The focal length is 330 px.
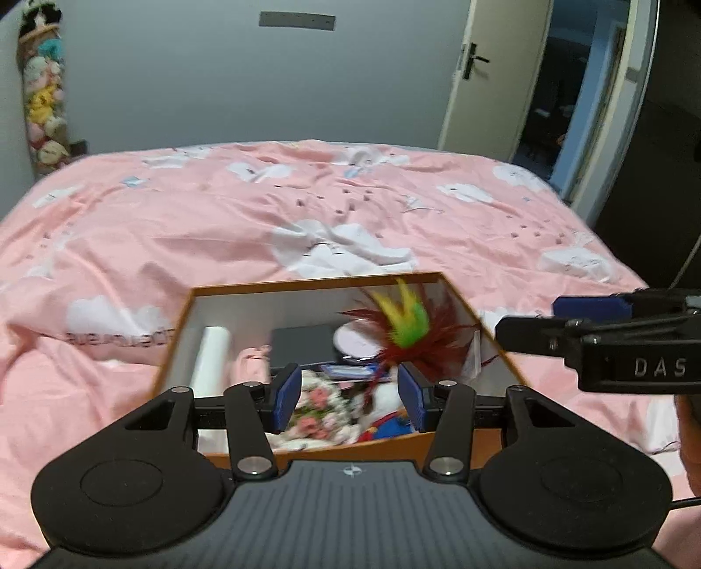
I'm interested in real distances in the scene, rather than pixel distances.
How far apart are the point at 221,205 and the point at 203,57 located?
1.50 metres

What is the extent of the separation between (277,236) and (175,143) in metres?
1.57

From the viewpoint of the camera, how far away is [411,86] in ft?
5.40

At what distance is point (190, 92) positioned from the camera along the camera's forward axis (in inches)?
53.26

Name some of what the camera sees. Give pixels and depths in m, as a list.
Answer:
- box [281,287]: 0.342 m
- flat black case [302,346]: 0.343 m
- white roll [210,363]: 0.309 m

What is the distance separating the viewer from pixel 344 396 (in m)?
0.28

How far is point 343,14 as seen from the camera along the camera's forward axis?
1305 millimetres

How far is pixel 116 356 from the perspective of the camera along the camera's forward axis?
0.967 ft

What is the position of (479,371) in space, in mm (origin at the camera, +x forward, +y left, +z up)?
(280, -119, -73)

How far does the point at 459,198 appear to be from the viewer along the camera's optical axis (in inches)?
30.52

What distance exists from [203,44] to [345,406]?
1.85m

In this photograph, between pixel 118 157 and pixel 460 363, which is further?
pixel 118 157

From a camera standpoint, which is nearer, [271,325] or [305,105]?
[271,325]

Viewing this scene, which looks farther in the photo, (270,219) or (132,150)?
(132,150)

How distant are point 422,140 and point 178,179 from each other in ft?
5.59

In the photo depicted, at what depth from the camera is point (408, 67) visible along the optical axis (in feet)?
5.12

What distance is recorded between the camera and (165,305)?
337 mm

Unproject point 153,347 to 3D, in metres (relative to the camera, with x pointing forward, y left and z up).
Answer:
(0.308, 0.218, -0.060)
